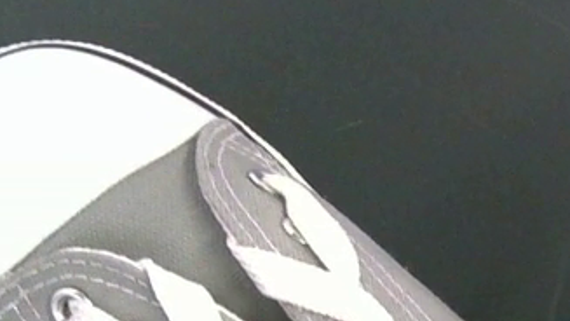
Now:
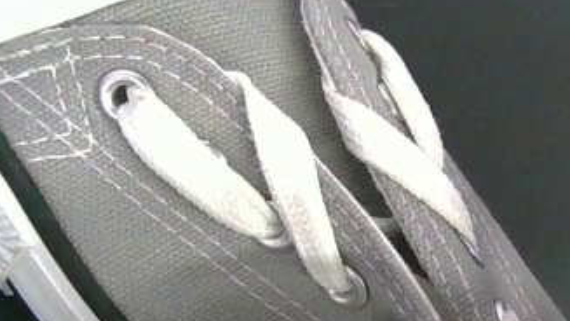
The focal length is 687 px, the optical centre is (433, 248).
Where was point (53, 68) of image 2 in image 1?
[14, 306]
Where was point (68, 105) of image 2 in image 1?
out of view
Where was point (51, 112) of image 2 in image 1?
out of view
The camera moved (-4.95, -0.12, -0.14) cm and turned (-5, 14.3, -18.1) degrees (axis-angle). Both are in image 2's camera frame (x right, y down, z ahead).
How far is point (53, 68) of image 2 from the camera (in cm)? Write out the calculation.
Match in image 1: (14, 306)
Lens distortion: small
Without the rotation = (14, 306) rotated by (5, -14.3, 18.1) degrees = (-257, 58)
Shift in x = -257 - 53 = -310 px
Pixels from centre = -257 - 433 = -690 px
Depth = (focal length · move right - pixels from centre · move ahead) / shift = (687 · (-4.95) - (-690) · (-0.14)) / (-310) = (-3400.65 - 96.6) / (-310) = -3497.25 / (-310) = 11.3 cm
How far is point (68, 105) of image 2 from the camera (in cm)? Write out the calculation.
Match in image 1: out of view, so can't triangulate
Depth by eye ≈ 11.4 cm
